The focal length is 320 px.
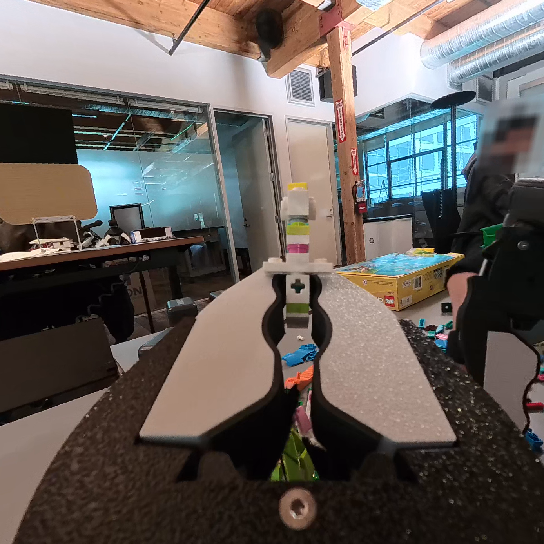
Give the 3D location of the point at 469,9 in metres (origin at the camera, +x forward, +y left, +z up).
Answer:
(4.453, -2.794, 3.641)

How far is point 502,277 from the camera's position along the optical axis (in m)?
0.173

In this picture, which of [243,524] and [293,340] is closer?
[243,524]

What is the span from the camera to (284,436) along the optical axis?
189 millimetres

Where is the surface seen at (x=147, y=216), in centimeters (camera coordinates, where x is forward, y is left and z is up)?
(382.1, 140.9, 61.1)

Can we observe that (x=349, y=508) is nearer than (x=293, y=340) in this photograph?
Yes

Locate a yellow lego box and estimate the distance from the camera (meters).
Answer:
(398, 280), 0.529 meters

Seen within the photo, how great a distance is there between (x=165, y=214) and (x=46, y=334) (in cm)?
366.6

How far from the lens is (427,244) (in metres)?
4.806

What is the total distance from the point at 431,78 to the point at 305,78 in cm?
185.7

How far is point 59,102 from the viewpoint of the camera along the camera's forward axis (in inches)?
135.07

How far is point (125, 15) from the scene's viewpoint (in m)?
3.521

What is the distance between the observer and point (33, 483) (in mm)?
249

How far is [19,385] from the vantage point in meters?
0.437

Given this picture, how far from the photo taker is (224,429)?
64mm

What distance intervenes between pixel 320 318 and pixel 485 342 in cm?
13.7

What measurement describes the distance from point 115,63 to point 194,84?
0.849 metres

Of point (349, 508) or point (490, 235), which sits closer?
point (349, 508)
